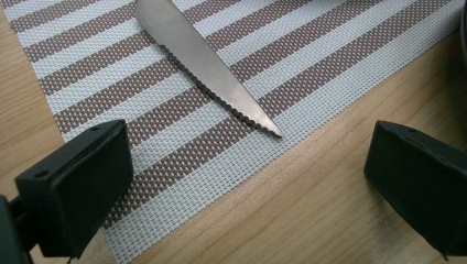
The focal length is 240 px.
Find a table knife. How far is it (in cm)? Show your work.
Position in the image: (209, 72)
Opposite edges: (194, 82), (221, 59)
Size in pixels = sqrt((221 - 194)**2 + (82 - 59)**2) = 35 px
Actual size ~ 1.7 cm
Depth = focal length * actual size / size in pixels = 240 * 1.7 / 35 = 11.7 cm
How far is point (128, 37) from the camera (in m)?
0.122
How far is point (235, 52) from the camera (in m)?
0.119
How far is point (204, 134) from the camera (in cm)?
10.1
